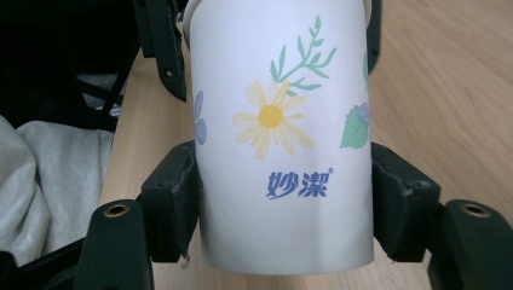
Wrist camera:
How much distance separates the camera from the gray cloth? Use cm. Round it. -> Somewhere near 24 centimetres.
